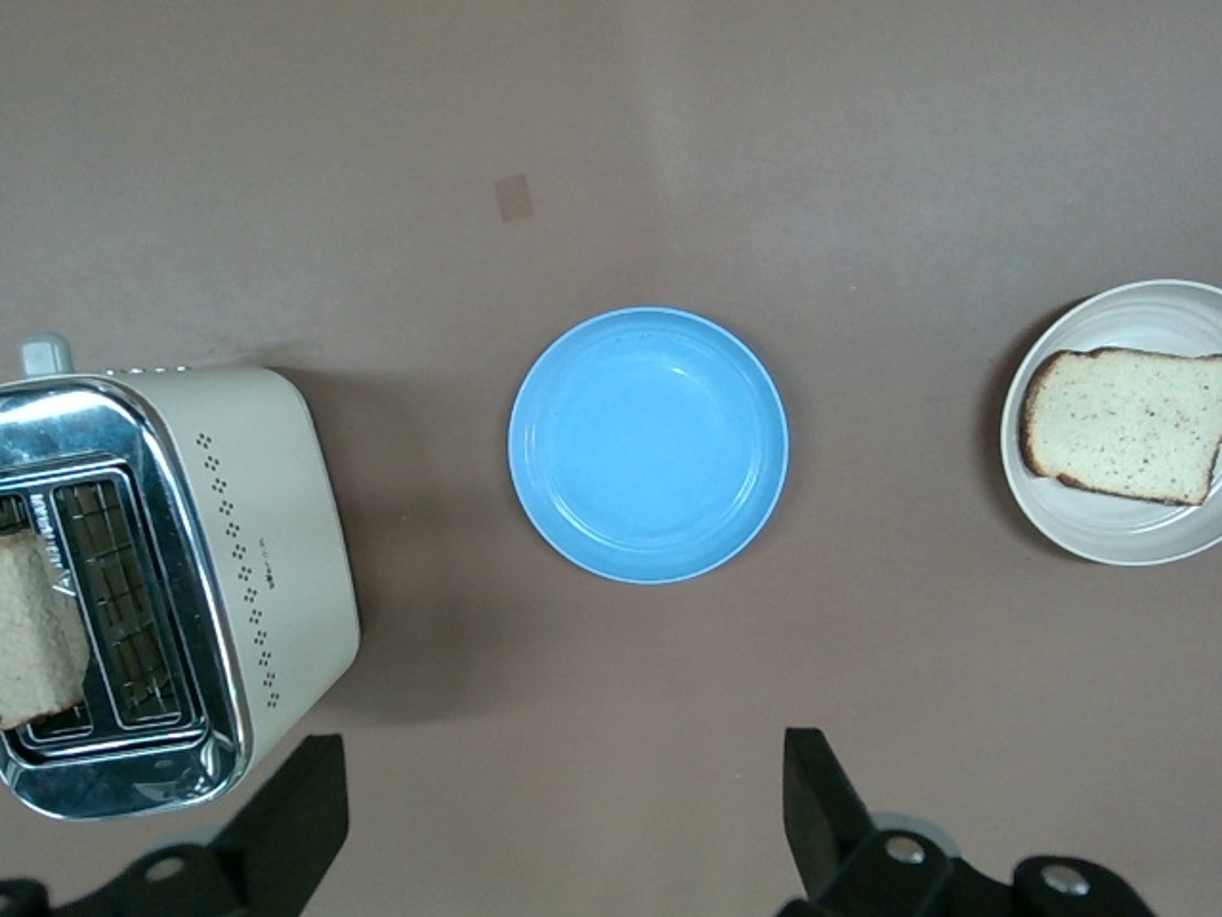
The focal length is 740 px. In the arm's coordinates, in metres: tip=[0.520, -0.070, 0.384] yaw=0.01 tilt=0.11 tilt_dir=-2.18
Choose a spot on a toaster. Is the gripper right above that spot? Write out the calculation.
Toaster: pixel (172, 488)
Spot straight below the gripper: (637, 456)
Error right in the image ≈ -0.238 m
Error up in the image ≈ 0.015 m, ignoring height (the point only appears below the landing spot because of the viewpoint)
Image right, in the arm's axes = (cos(yaw), sin(yaw)) = (cos(0.01), sin(0.01)) = (1.000, 0.010)
Image up, in the arm's axes = (-sin(yaw), cos(yaw)) = (-0.010, 1.000)
Move = error right * image right + error up * image up = -0.238 * (1.000, 0.010) + 0.015 * (-0.010, 1.000) = (-0.238, 0.013) m
New position = tip + move = (0.520, -0.070) + (-0.238, 0.013) = (0.282, -0.057) m
Length of the move = sqrt((-0.238)^2 + 0.013^2) = 0.238 m
Lined up (within 0.02 m)? 0.238 >= 0.02, so no
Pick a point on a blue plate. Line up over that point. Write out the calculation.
Blue plate: pixel (646, 425)
Spot straight below the gripper: (637, 456)
Error right in the image ≈ 0.006 m
Error up in the image ≈ 0.023 m
Image right, in the arm's axes = (cos(yaw), sin(yaw)) = (cos(0.01), sin(0.01)) = (1.000, 0.010)
Image up, in the arm's axes = (-sin(yaw), cos(yaw)) = (-0.010, 1.000)
Move = error right * image right + error up * image up = 0.006 * (1.000, 0.010) + 0.023 * (-0.010, 1.000) = (0.006, 0.023) m
New position = tip + move = (0.520, -0.070) + (0.006, 0.023) = (0.526, -0.047) m
Length of the move = sqrt(0.006^2 + 0.023^2) = 0.024 m
Lined up before the move (within 0.02 m)? 0.024 >= 0.02, so no
